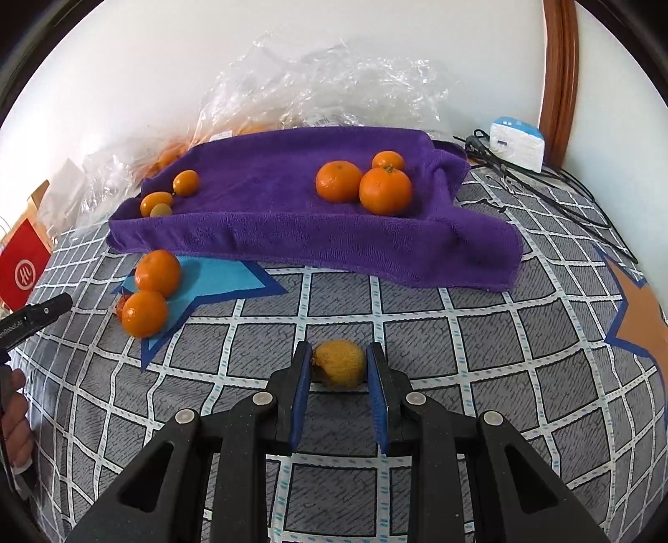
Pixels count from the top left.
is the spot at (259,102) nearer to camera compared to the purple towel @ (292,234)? No
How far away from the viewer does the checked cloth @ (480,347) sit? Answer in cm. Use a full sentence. The distance between the camera and the checked cloth @ (480,347) comes out to 12 cm.
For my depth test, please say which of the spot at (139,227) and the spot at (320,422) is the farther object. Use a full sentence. Depth comparison of the spot at (139,227) and the spot at (320,422): the farther is the spot at (139,227).
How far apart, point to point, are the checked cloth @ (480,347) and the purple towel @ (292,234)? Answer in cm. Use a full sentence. In the real scene, the checked cloth @ (480,347) and the purple towel @ (292,234) are separated by 13 cm, point to point.
